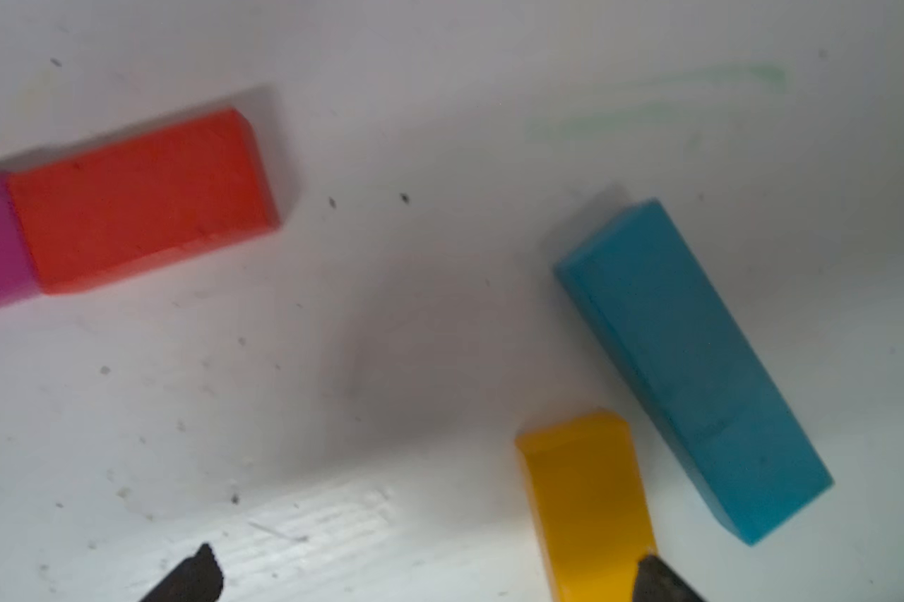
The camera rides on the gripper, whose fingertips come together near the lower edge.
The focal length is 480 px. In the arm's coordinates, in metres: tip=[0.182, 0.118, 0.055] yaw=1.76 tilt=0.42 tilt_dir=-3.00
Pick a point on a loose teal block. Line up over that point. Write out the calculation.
Loose teal block: at (688, 369)
Spot straight below the gripper: (409, 487)
Gap right in the picture ≈ 0.074 m
Gap up in the picture ≈ 0.036 m
Picture right, in the arm's axes = (cos(yaw), sin(yaw)) = (cos(1.76), sin(1.76)) = (-0.188, 0.982)
Picture up, in the arm's axes = (-sin(yaw), cos(yaw)) = (-0.982, -0.188)
Move = gap right * picture right + gap up * picture up = 0.074 * (-0.188, 0.982) + 0.036 * (-0.982, -0.188) = (-0.049, 0.066) m
New position = tip + move = (0.182, 0.118) + (-0.049, 0.066) = (0.133, 0.184) m
Length of the move = sqrt((-0.049)^2 + 0.066^2) = 0.082 m
Lined up before moving (within 0.02 m)? 0.082 >= 0.02, so no
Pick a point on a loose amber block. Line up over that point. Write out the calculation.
Loose amber block: at (590, 514)
Spot straight below the gripper: (409, 487)
Gap right in the picture ≈ 0.049 m
Gap up in the picture ≈ -0.002 m
Picture right, in the arm's axes = (cos(yaw), sin(yaw)) = (cos(1.76), sin(1.76)) = (-0.188, 0.982)
Picture up, in the arm's axes = (-sin(yaw), cos(yaw)) = (-0.982, -0.188)
Move = gap right * picture right + gap up * picture up = 0.049 * (-0.188, 0.982) + (-0.002) * (-0.982, -0.188) = (-0.007, 0.048) m
New position = tip + move = (0.182, 0.118) + (-0.007, 0.048) = (0.175, 0.166) m
Length of the move = sqrt((-0.007)^2 + 0.048^2) = 0.049 m
Lined up before moving (within 0.02 m)? 0.049 >= 0.02, so no
